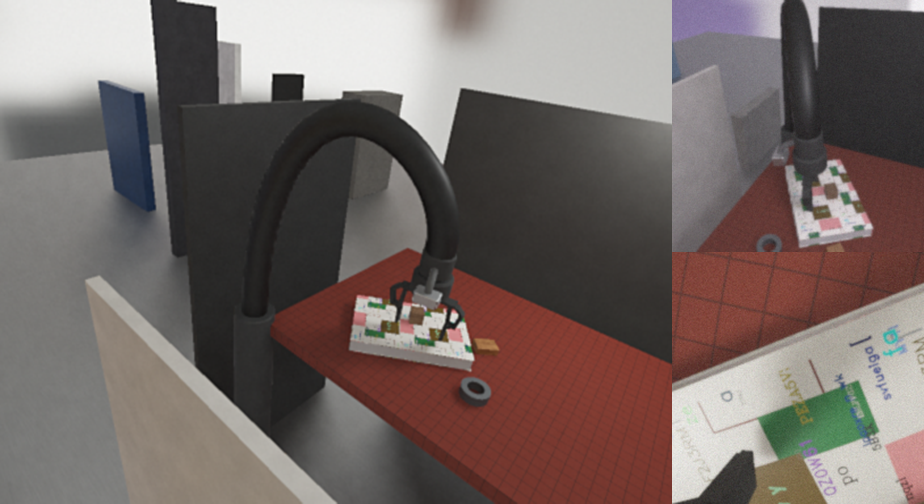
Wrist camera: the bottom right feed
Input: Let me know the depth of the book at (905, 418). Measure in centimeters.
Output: 13.3
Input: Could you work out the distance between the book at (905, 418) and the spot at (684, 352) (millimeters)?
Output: 105
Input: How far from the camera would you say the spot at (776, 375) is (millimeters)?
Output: 133
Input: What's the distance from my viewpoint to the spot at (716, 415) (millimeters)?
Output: 140
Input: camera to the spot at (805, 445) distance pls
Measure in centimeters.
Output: 14.0
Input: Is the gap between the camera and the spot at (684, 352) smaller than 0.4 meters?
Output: Yes.
